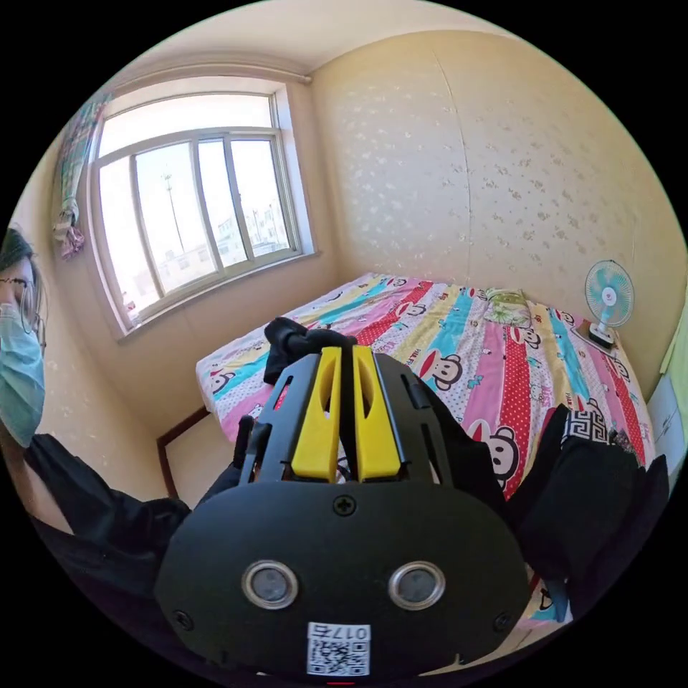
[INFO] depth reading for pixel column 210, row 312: 47.2 inches.
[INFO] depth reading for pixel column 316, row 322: 41.2 inches.
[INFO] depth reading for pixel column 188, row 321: 43.5 inches.
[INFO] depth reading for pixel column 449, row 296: 44.8 inches.
